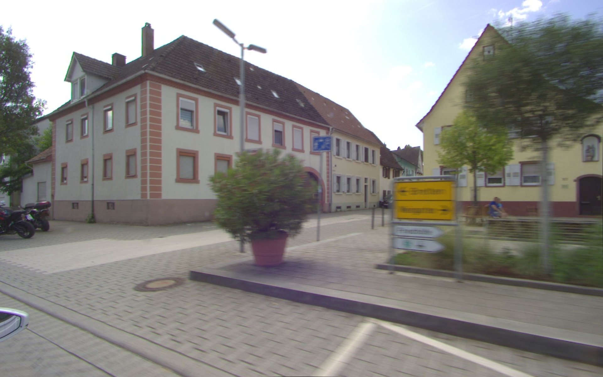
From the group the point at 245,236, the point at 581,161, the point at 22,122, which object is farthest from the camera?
the point at 581,161

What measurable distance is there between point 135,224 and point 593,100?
56.1 ft

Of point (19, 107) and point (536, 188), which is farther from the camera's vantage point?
point (536, 188)

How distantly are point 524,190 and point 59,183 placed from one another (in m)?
31.7

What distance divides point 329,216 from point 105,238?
45.7ft

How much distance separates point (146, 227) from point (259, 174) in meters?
11.0

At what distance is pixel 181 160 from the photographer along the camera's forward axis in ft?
53.5

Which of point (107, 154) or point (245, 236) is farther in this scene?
point (107, 154)

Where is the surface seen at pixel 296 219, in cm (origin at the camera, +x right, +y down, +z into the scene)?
(-10, 42, 537)

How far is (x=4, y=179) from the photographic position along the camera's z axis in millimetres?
25439

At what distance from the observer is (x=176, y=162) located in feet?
52.4

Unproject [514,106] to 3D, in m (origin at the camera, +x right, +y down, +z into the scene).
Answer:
(3.56, -1.40, 5.15)

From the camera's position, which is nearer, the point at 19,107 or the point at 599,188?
the point at 19,107

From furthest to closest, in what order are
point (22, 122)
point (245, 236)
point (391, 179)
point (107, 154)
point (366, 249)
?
1. point (391, 179)
2. point (107, 154)
3. point (22, 122)
4. point (366, 249)
5. point (245, 236)

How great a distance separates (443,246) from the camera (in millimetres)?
4744

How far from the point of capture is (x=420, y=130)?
25.2m

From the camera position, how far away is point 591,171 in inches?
727

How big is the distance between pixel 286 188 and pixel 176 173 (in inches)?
488

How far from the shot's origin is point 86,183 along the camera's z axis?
62.4 ft

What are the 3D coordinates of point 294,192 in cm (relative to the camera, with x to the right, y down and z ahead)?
(-13, -4, 533)

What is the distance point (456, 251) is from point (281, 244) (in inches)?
115

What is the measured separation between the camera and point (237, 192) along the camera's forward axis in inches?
199

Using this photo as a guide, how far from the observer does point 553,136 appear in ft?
16.1
